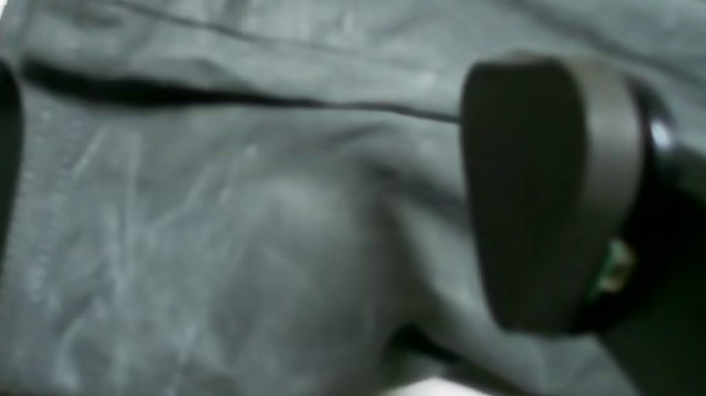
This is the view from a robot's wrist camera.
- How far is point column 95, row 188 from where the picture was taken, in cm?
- 13.5 cm
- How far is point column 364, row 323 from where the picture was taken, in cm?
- 14.9 cm
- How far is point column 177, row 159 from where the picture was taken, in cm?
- 14.1 cm
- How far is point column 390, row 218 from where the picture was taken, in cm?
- 15.3 cm
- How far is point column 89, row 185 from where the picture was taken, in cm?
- 13.5 cm
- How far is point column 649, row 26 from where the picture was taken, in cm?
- 17.7 cm
